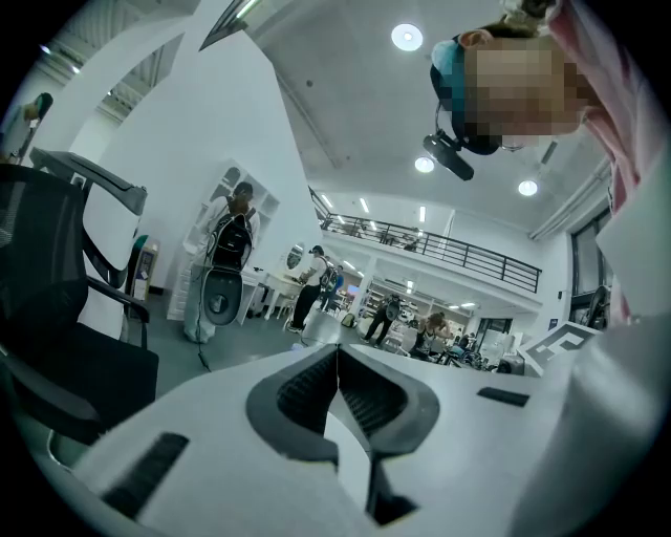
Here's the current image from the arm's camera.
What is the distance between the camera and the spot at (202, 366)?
0.92m
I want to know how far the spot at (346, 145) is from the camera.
4.88m
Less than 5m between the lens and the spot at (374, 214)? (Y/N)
N
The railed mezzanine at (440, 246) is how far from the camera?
4.44m
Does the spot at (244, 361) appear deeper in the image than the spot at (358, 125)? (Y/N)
N
